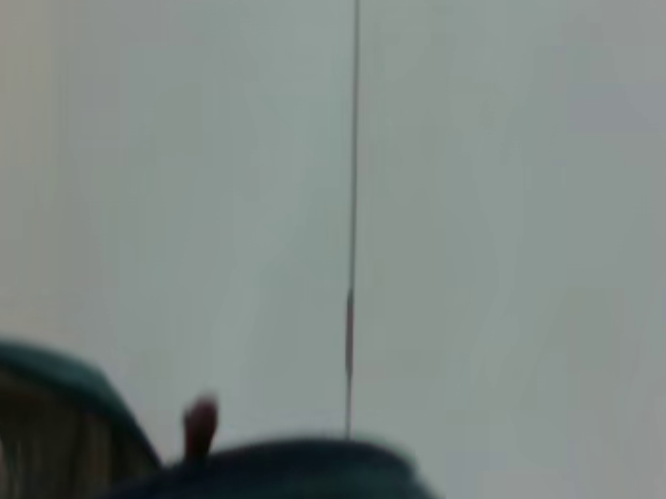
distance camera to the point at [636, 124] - 40 cm
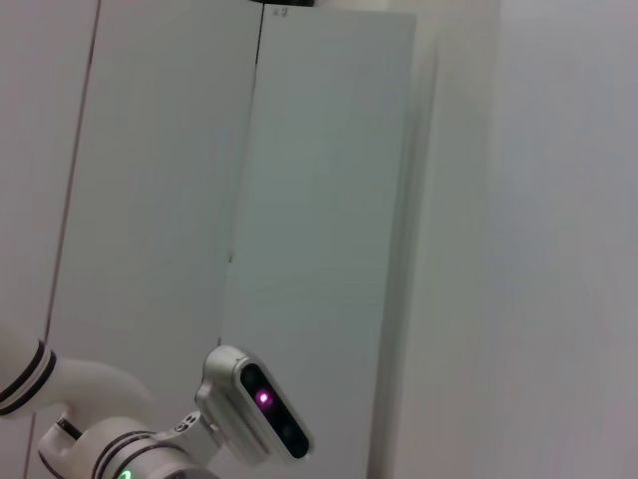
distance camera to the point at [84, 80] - 147 cm
